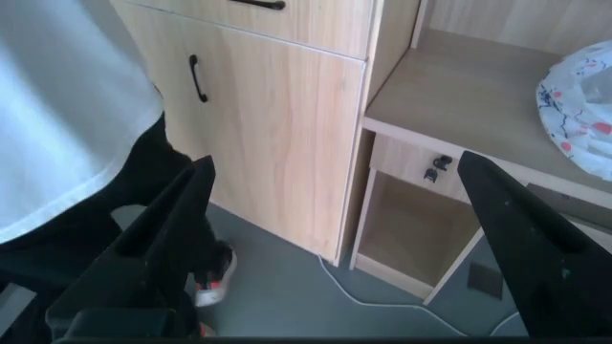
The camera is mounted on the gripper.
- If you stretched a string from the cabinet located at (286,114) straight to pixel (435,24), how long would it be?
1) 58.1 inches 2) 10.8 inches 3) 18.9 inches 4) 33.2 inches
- 3
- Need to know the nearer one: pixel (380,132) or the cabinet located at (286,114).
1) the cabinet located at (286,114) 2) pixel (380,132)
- 2
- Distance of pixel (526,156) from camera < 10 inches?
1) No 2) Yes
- 1
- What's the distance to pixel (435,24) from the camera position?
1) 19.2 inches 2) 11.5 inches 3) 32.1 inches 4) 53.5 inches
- 3
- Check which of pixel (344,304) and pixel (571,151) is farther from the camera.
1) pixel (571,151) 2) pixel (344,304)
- 2
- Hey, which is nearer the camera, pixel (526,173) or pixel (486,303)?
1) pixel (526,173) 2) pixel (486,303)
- 1
